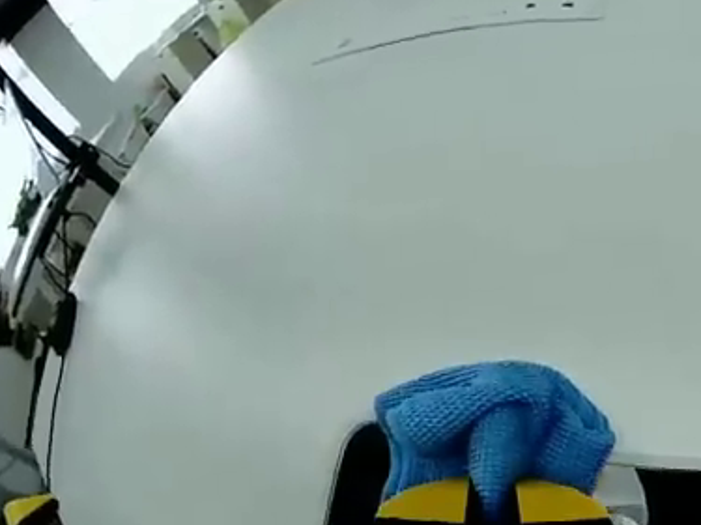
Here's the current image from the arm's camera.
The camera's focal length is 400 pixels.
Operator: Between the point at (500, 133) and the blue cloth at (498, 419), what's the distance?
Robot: Somewhere around 6.8 inches.
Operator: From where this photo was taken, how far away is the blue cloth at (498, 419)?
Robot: Close to 3.7 inches.
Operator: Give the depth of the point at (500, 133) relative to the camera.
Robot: 8.2 inches or so.
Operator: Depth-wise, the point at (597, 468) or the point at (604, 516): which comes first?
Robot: The point at (604, 516) is the nearer one.
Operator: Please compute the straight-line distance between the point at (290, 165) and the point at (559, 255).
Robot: approx 8.5 inches
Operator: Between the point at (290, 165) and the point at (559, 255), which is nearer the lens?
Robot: It looks like the point at (559, 255) is nearer.
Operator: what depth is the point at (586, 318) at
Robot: About 5.2 inches from the camera.
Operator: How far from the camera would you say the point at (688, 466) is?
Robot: Roughly 3.2 inches.
